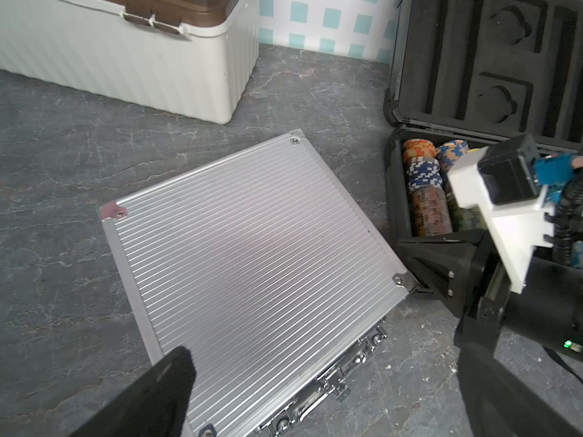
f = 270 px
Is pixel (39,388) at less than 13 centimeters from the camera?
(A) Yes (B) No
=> (B)
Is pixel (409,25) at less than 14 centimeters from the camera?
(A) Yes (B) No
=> (B)
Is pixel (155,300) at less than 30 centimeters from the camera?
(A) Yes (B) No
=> (A)
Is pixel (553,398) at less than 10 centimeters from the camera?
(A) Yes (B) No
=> (B)
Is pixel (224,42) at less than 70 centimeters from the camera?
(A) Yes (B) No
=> (A)
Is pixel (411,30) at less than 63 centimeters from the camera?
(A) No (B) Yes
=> (B)
